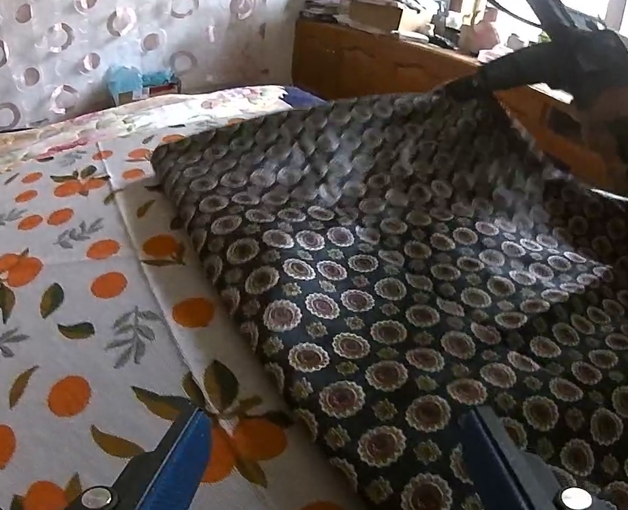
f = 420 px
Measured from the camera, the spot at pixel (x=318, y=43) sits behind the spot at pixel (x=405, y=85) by 0.33 m.
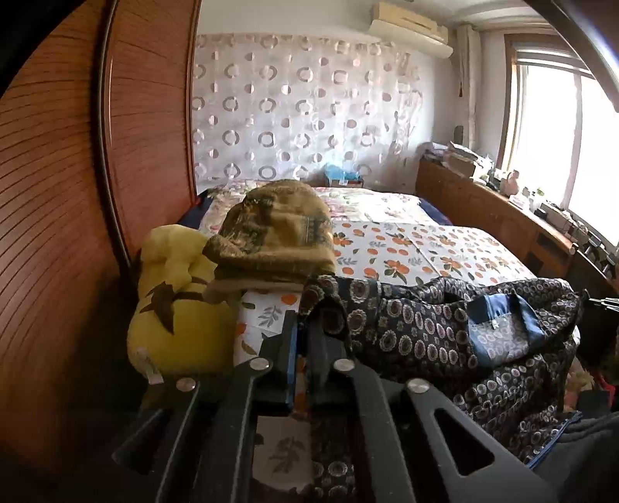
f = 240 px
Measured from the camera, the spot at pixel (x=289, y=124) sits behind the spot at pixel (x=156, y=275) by 1.33 m.
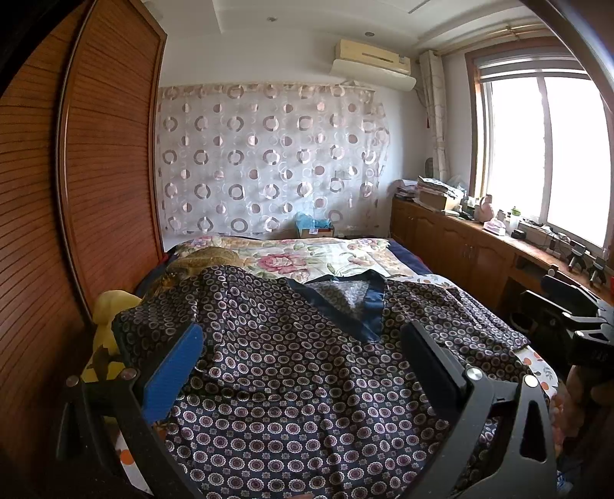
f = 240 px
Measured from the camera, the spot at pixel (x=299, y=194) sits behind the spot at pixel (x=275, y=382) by 1.78 m.
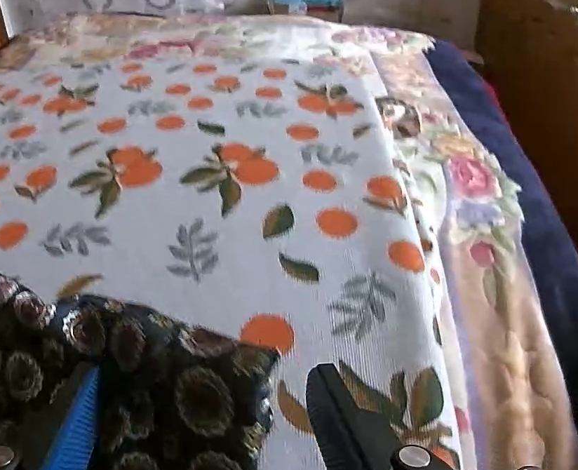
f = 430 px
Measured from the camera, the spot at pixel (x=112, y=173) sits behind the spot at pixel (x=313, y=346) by 0.07 m.
